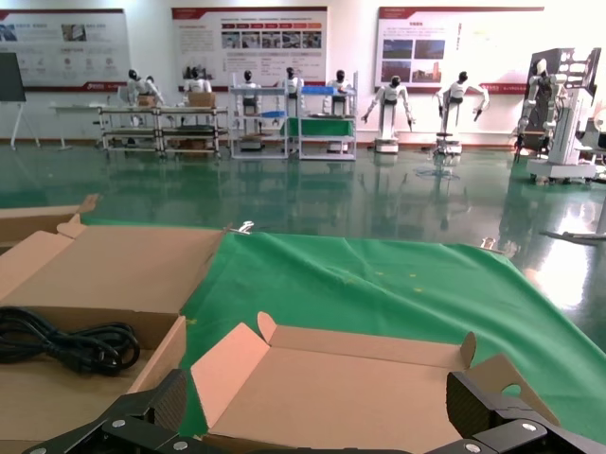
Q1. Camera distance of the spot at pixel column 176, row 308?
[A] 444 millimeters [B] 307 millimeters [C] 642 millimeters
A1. A

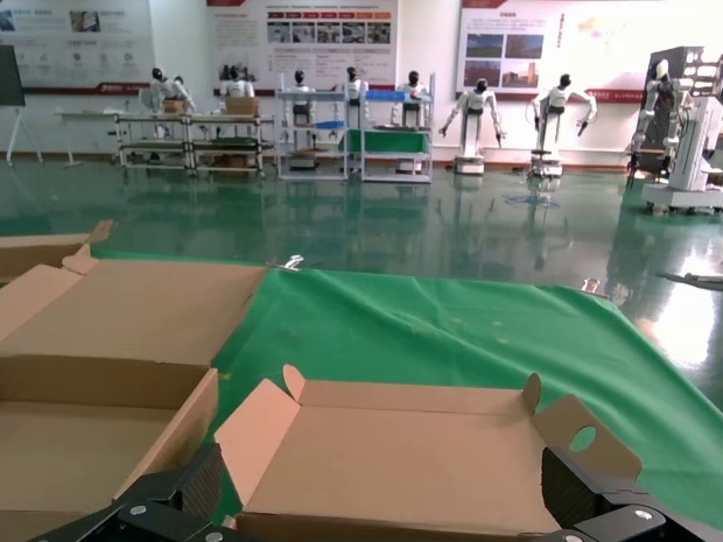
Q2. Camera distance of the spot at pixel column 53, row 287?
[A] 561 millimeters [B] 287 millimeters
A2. A

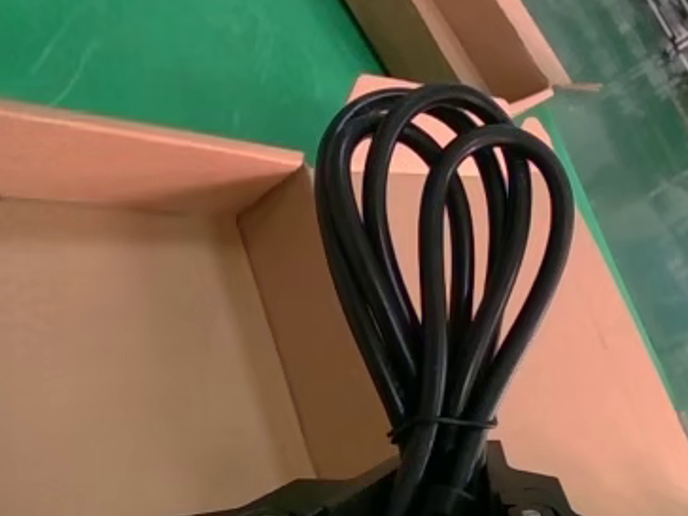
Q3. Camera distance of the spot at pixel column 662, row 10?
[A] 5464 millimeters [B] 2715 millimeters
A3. A

